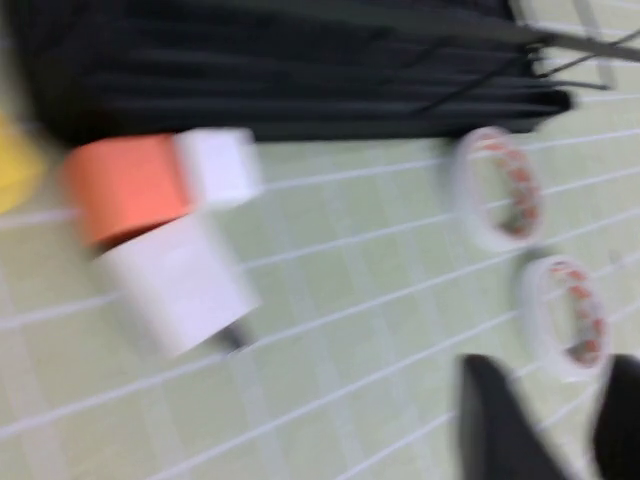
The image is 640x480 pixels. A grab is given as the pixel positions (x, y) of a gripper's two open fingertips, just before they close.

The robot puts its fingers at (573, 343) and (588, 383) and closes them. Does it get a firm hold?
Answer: Yes

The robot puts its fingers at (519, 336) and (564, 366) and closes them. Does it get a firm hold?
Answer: No

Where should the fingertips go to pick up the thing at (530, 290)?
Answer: [[566, 344], [580, 394]]

